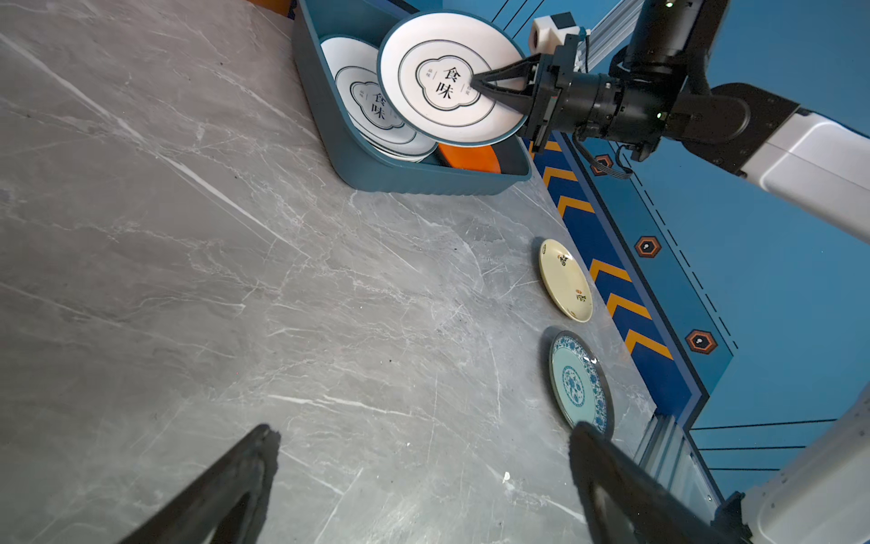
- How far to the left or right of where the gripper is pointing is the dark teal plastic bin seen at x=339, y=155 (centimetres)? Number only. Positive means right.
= -8.4
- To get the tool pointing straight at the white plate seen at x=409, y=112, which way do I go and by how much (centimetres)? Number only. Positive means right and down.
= [-1.2, -7.9]
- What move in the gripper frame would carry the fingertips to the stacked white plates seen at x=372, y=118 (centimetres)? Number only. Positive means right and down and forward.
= [-5.9, -7.2, 35.4]
